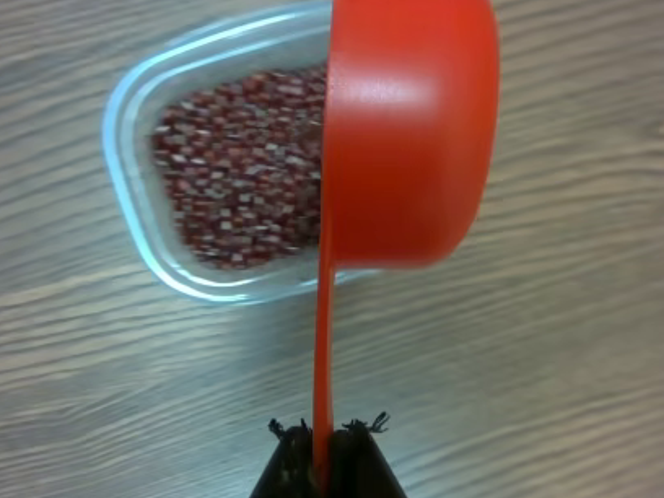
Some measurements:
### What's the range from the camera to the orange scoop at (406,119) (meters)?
0.106m

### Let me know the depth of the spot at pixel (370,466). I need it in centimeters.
7.5cm

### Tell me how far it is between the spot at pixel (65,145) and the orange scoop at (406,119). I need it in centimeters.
24.8cm

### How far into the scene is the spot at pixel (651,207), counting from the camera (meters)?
0.329m

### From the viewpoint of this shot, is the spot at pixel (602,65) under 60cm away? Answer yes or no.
yes

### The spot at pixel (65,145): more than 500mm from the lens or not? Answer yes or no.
no

